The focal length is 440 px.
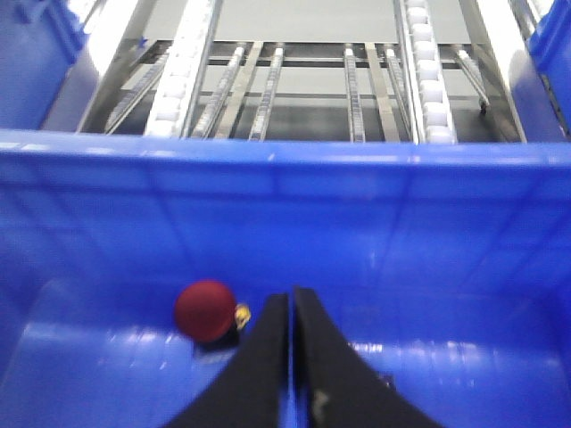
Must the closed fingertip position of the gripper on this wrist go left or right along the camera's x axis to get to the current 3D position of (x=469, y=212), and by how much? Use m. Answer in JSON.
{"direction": "right", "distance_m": 0.100}

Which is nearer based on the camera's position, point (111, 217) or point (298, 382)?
point (298, 382)

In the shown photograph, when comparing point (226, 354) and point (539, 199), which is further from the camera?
point (226, 354)

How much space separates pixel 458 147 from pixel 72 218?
22.9 cm

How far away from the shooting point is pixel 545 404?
0.29 meters

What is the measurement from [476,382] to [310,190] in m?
0.19

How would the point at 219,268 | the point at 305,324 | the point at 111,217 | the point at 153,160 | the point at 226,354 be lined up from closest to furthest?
the point at 305,324, the point at 153,160, the point at 111,217, the point at 226,354, the point at 219,268

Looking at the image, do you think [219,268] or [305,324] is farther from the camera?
[219,268]

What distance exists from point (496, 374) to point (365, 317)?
0.310 feet

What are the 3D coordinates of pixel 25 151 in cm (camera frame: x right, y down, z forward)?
(-13.4, -2.7, 22.4)

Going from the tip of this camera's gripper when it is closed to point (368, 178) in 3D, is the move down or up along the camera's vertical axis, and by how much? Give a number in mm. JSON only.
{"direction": "up", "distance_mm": 45}

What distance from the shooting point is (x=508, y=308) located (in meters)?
0.33

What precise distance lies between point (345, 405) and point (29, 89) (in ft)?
1.55

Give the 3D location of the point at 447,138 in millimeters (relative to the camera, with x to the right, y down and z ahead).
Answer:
(157, -66, 435)

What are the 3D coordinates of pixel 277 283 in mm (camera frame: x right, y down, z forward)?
(-8, 61, 336)

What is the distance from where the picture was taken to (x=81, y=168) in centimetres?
23.1

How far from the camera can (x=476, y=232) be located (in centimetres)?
26.0

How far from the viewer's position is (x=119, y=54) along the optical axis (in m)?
0.54

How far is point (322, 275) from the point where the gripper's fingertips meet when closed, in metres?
0.20

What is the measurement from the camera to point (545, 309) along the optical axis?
1.054ft

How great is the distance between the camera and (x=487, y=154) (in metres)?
0.21

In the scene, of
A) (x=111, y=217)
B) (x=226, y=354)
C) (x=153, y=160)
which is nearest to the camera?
(x=153, y=160)

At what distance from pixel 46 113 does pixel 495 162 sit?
438 millimetres

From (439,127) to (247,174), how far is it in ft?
0.94

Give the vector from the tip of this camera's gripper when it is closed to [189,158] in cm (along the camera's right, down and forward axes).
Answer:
(-5.1, -5.5, 10.2)

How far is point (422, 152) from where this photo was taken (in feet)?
0.71

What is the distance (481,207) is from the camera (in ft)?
0.79
